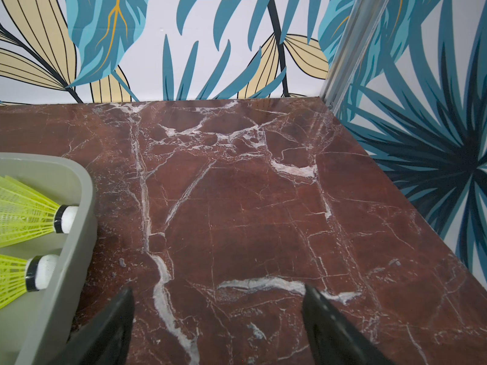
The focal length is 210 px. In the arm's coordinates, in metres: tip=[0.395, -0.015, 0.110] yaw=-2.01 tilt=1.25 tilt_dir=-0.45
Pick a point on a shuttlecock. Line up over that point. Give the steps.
Shuttlecock: at (12, 214)
Spot straight below the gripper: (213, 341)
Error right in the picture ≈ -0.178 m
Error up in the picture ≈ 0.075 m
Picture right, in the arm's axes = (cos(yaw), sin(yaw)) = (cos(-2.01), sin(-2.01)) = (-0.425, -0.905)
Picture up, in the arm's axes = (-sin(yaw), cos(yaw)) = (0.905, -0.425)
Move = error right * picture right + error up * picture up = -0.178 * (-0.425, -0.905) + 0.075 * (0.905, -0.425) = (0.144, 0.129) m
Target = tip + move = (0.395, -0.015) + (0.144, 0.129) = (0.539, 0.114) m
Length of the move = sqrt(0.144^2 + 0.129^2) = 0.193 m
Lined up before the move (within 0.02 m)? 0.193 >= 0.02, so no
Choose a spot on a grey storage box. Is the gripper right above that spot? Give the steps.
Grey storage box: at (38, 326)
Spot straight below the gripper: (213, 341)
Error right in the picture ≈ -0.099 m
Error up in the picture ≈ -0.004 m
Picture right, in the arm's axes = (cos(yaw), sin(yaw)) = (cos(-2.01), sin(-2.01)) = (-0.425, -0.905)
Picture up, in the arm's axes = (-sin(yaw), cos(yaw)) = (0.905, -0.425)
Move = error right * picture right + error up * picture up = -0.099 * (-0.425, -0.905) + (-0.004) * (0.905, -0.425) = (0.038, 0.091) m
Target = tip + move = (0.395, -0.015) + (0.038, 0.091) = (0.433, 0.076) m
Length of the move = sqrt(0.038^2 + 0.091^2) = 0.099 m
Lined up (within 0.02 m)? 0.099 >= 0.02, so no
